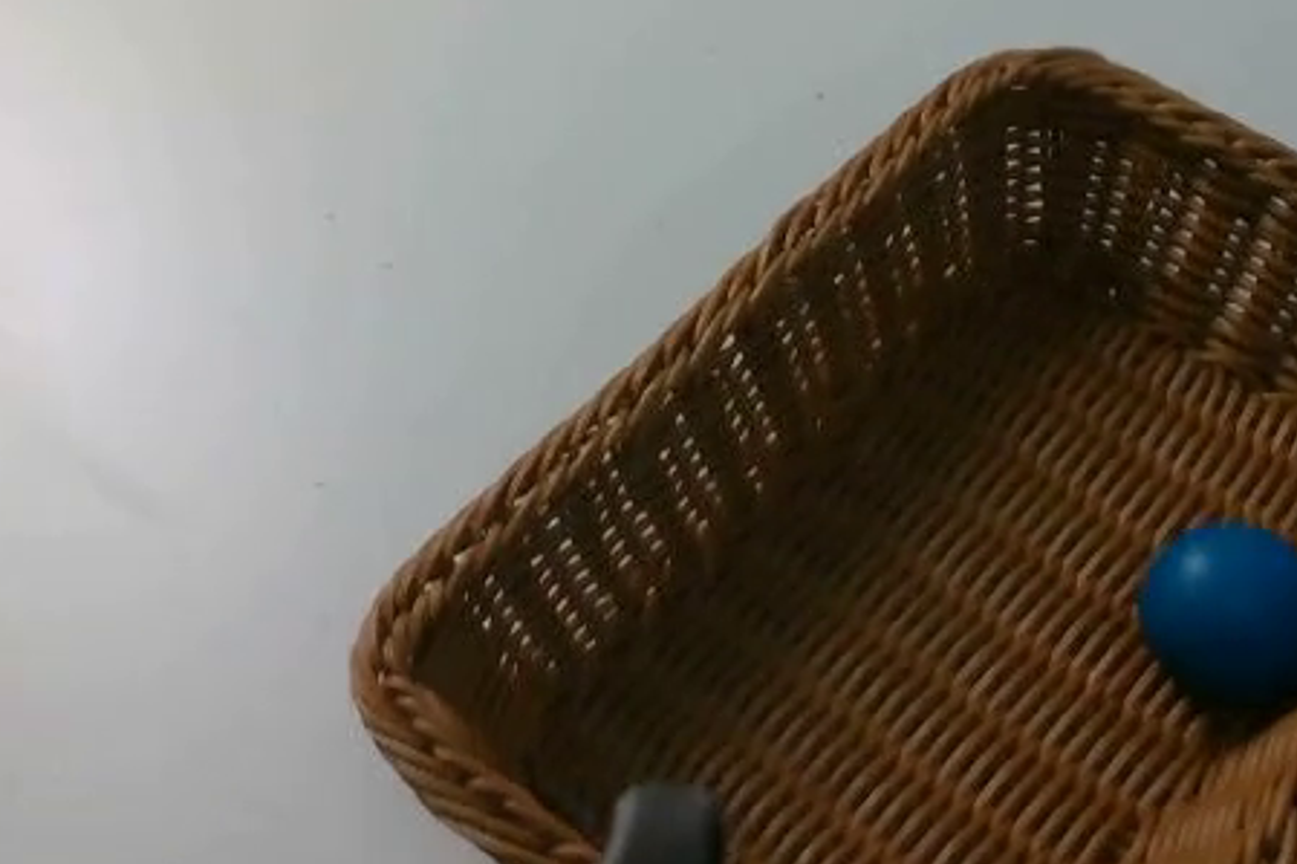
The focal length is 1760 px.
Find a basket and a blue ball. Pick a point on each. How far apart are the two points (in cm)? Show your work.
Basket: at (813, 576), depth: about 47.7 cm
Blue ball: at (1232, 599), depth: about 42.7 cm
Offset in the image plane: about 9.5 cm
Depth offset = 47.7 - 42.7 = 5.0 cm
Total distance = sqrt(offset in the image plane^2 + depth offset^2) = sqrt(9.5^2 + 5.0^2) = 10.7 cm
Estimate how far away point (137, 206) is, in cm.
56.6
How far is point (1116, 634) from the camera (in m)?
0.468
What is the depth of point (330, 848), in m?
0.433
